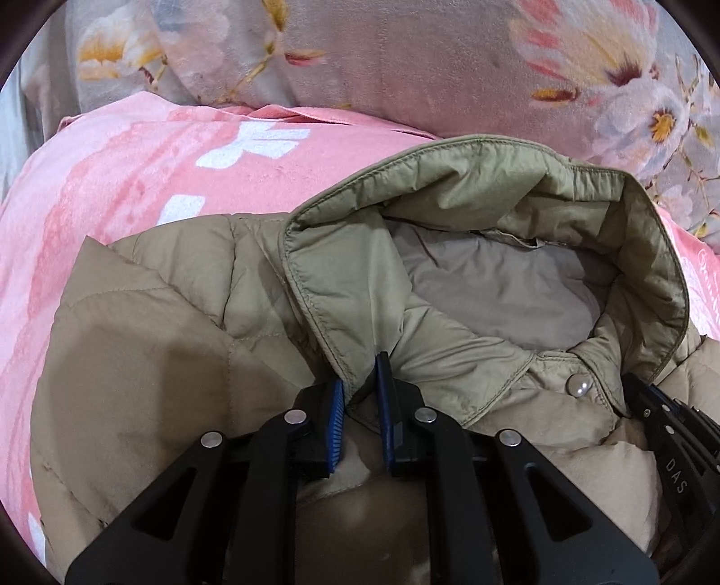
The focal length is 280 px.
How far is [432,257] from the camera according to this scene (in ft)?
0.49

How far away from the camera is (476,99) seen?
216 millimetres

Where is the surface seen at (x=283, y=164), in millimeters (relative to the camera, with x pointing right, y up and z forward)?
(-64, 106, 207)

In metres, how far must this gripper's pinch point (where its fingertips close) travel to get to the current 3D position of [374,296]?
0.04

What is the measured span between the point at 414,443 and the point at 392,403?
0.02 m

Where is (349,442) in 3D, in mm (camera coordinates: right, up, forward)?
(-4, -54, 90)

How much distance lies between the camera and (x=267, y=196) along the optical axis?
186 millimetres

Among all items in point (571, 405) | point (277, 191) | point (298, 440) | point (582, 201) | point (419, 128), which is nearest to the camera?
point (298, 440)

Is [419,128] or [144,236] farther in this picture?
[419,128]

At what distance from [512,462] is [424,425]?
27mm

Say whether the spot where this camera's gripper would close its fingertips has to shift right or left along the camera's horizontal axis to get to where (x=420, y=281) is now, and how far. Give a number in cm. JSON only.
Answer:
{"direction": "right", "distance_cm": 3.3}

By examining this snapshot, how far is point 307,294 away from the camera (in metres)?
0.10

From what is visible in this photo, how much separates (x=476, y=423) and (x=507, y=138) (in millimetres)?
122

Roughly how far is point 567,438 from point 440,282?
0.10m

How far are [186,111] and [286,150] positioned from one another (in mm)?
191

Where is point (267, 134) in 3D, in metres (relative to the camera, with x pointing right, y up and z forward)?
(-0.094, 0.161, 0.239)

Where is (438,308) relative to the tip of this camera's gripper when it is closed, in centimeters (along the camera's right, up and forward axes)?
(4.0, 2.7, 0.4)

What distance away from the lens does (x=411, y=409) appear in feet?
0.26

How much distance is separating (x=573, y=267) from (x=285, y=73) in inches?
13.11

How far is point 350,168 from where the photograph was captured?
0.682 ft

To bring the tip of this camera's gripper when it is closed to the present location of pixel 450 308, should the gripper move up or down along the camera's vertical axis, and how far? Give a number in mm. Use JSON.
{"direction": "up", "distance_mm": 27}

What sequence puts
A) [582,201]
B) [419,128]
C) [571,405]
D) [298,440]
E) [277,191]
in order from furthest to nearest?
[419,128]
[277,191]
[582,201]
[571,405]
[298,440]

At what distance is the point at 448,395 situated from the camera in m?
0.10

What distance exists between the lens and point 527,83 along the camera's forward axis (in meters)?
0.17

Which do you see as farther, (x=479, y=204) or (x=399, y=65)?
(x=399, y=65)

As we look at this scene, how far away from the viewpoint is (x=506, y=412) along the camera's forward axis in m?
0.09

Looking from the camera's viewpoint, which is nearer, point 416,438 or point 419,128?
point 416,438
